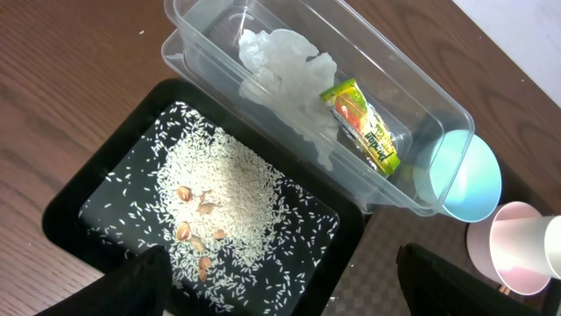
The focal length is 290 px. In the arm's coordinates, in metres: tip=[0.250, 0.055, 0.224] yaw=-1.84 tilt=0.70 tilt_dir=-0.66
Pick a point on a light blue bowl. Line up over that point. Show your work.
Light blue bowl: at (474, 193)
Going straight down, the gripper lands at: (216, 226)
Offset right in the image ≈ 0.351 m
Offset up in the image ≈ 0.044 m
Image right, in the arm's axes = (cos(yaw), sin(yaw)) = (cos(-1.84), sin(-1.84)) = (-0.266, -0.964)
Image up, in the arm's axes = (-sin(yaw), cos(yaw)) = (0.964, -0.266)
Move = offset right * image right + offset up * image up = 0.351 * (-0.266, -0.964) + 0.044 * (0.964, -0.266) = (-0.051, -0.350) m
New position = tip + move = (0.250, 0.055) + (-0.051, -0.350) = (0.199, -0.295) m
Distance to move = sqrt((-0.051)^2 + (-0.350)^2) = 0.354 m
Lined up before the move (within 0.02 m)? 0.354 >= 0.02, so no
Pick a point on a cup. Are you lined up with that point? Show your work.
Cup: at (524, 281)
Going straight down, the gripper lands at: (216, 226)
Offset right in the image ≈ 0.403 m
Offset up in the image ≈ -0.072 m
Image right, in the arm's axes = (cos(yaw), sin(yaw)) = (cos(-1.84), sin(-1.84)) = (-0.266, -0.964)
Image up, in the arm's axes = (-sin(yaw), cos(yaw)) = (0.964, -0.266)
Move = offset right * image right + offset up * image up = 0.403 * (-0.266, -0.964) + (-0.072) * (0.964, -0.266) = (-0.177, -0.369) m
New position = tip + move = (0.250, 0.055) + (-0.177, -0.369) = (0.073, -0.314) m
Distance to move = sqrt((-0.177)^2 + (-0.369)^2) = 0.409 m
Lined up (within 0.02 m)? 0.409 >= 0.02, so no
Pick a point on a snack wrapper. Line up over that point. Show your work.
Snack wrapper: at (359, 118)
Going straight down, the gripper lands at: (216, 226)
Offset right in the image ≈ 0.169 m
Offset up in the image ≈ 0.133 m
Image right, in the arm's axes = (cos(yaw), sin(yaw)) = (cos(-1.84), sin(-1.84)) = (-0.266, -0.964)
Image up, in the arm's axes = (-sin(yaw), cos(yaw)) = (0.964, -0.266)
Move = offset right * image right + offset up * image up = 0.169 * (-0.266, -0.964) + 0.133 * (0.964, -0.266) = (0.083, -0.198) m
New position = tip + move = (0.250, 0.055) + (0.083, -0.198) = (0.333, -0.143) m
Distance to move = sqrt(0.083^2 + (-0.198)^2) = 0.215 m
Lined up before the move (within 0.02 m)? 0.215 >= 0.02, so no
